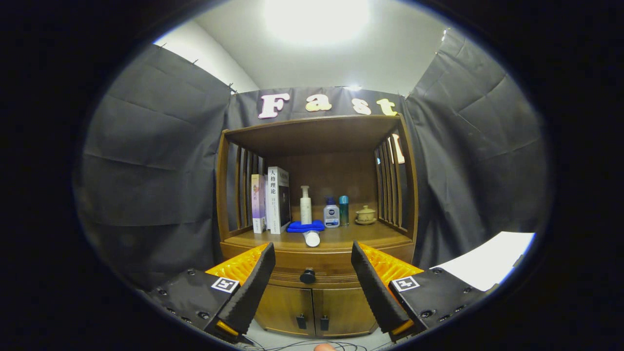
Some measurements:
Prompt: The saucer at pixel 366,222: more than 10in from the lens or not?
Response: yes

Prompt: Give the depth of the slim teal bottle at pixel 344,210 relative to the camera. Round it.
Response: about 24in

Prompt: Please determine how far apart the folded blue cloth at pixel 305,226 and the point at 328,263 are. Round it.
Response: about 9in

Prompt: Find the real distance, not the image one, between the saucer at pixel 366,222 and the shut wooden drawer at pixel 324,267. Round it.
Response: about 12in

Prompt: How far off is the point at 273,199 from whoever took this picture? Round it.
Response: about 21in

Prompt: Taking the white pump bottle at pixel 305,205 as the closer one, how much farther is the point at 402,99? Round it.
Response: about 25in

Prompt: Looking at this photo, what's the depth of the folded blue cloth at pixel 305,226? Round it.
Response: about 22in

Prompt: Estimate the distance from the camera to the shut wooden drawer at pixel 324,267. Round it.
Response: about 14in

